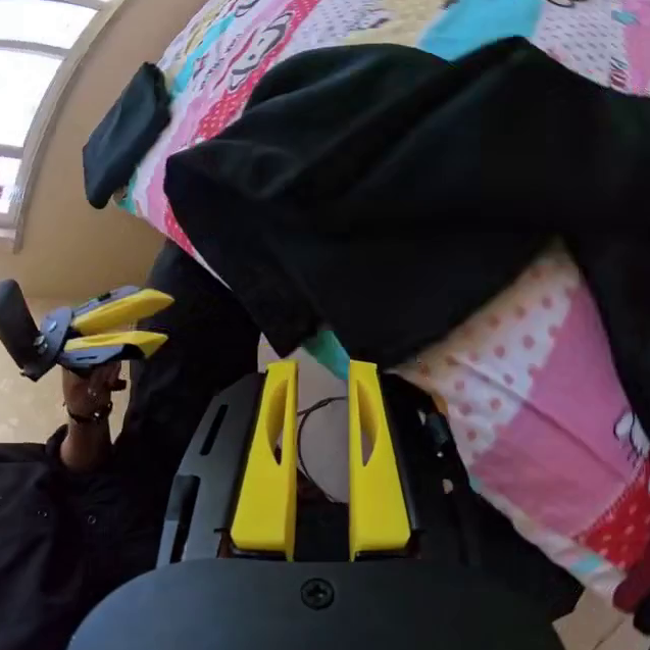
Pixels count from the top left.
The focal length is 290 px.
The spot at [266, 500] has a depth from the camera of 6.0 centimeters.
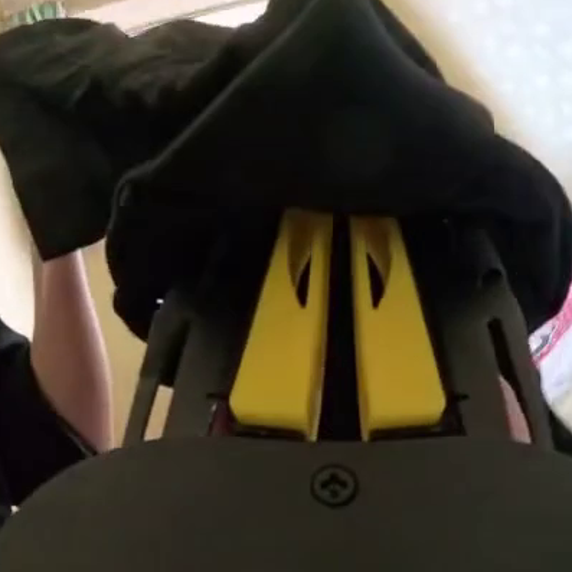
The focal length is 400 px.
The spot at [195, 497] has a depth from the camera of 5.3 centimeters.
